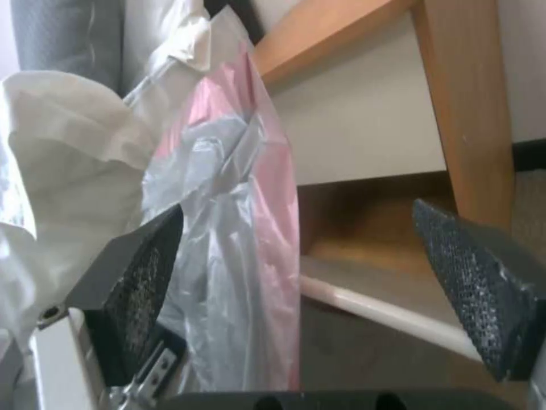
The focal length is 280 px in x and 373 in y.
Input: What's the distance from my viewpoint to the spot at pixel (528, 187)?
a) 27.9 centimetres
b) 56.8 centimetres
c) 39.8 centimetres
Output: b
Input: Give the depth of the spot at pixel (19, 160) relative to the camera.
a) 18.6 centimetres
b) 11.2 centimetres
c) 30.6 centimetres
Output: c
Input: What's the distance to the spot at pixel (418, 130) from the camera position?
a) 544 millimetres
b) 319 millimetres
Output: b
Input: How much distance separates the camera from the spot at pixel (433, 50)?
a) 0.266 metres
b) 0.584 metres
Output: a
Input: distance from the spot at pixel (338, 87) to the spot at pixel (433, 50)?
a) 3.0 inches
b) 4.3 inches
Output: b
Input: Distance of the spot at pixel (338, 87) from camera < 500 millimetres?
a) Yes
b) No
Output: a
